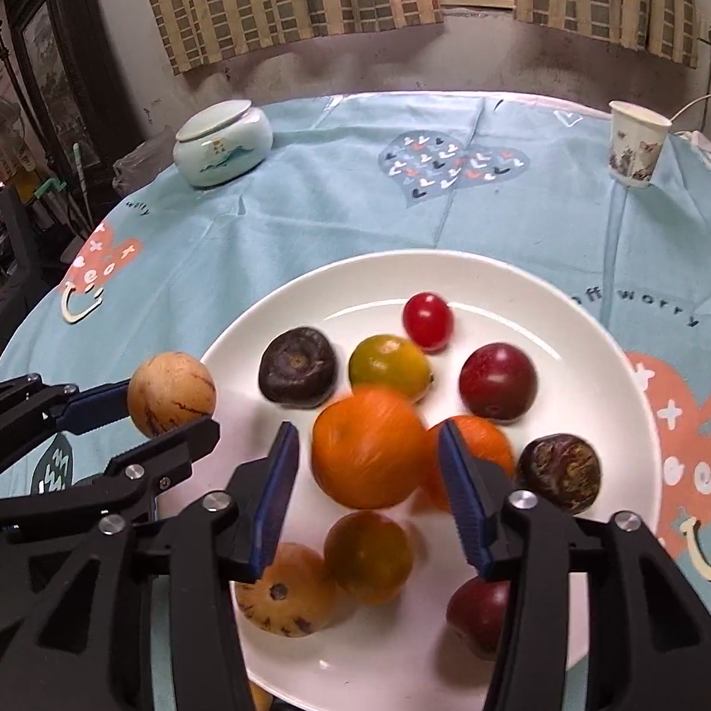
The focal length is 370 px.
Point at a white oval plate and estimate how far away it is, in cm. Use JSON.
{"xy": [399, 646], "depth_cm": 12.4}
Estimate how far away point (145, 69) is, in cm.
93.7
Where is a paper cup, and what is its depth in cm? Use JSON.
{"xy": [638, 130], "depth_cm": 24.6}
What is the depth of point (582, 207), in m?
0.282
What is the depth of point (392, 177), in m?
0.352
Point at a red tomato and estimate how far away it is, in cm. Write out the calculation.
Location: (426, 316)
Endpoints: (415, 294), (442, 349)
Size in the image = sqrt((442 - 415)^2 + (349 - 294)^2) = 61 px
Physical size: about 3.4 cm
Distance = focal length * physical size / size in the image = 370 * 3.4 / 61 = 20.6 cm
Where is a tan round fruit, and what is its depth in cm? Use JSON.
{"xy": [171, 391], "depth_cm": 13.2}
